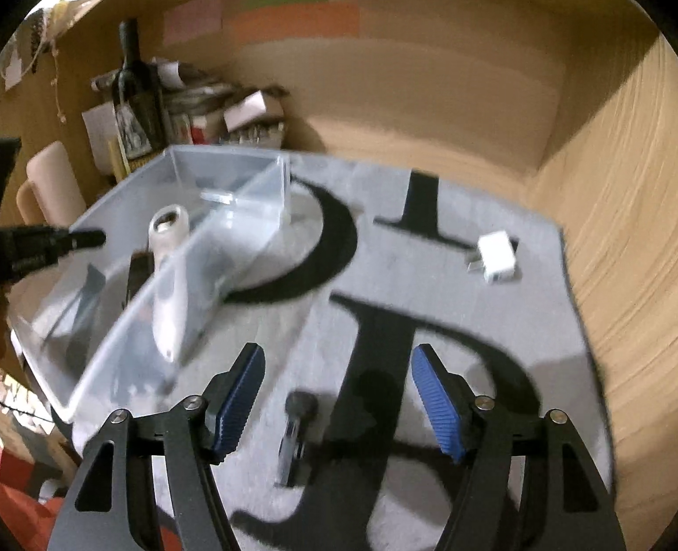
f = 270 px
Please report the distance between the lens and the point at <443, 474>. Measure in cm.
About 12.4 centimetres.

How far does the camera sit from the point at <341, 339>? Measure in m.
About 0.192 metres.

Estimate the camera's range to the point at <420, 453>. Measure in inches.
About 5.3 inches.

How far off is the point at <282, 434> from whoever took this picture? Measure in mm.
About 142 millimetres.

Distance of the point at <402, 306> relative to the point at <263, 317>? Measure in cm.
About 11.0 centimetres.

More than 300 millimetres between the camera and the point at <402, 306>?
No.

